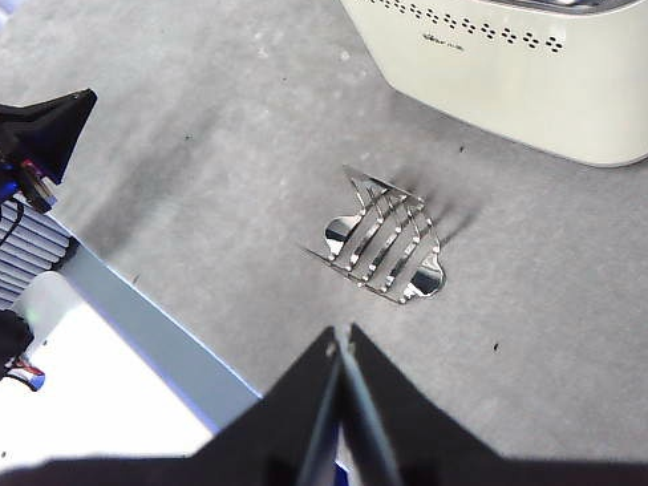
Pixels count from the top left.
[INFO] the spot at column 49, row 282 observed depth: 25.9 inches.
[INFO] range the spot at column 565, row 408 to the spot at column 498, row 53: 8.9 inches.
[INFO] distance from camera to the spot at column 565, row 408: 15.0 inches.
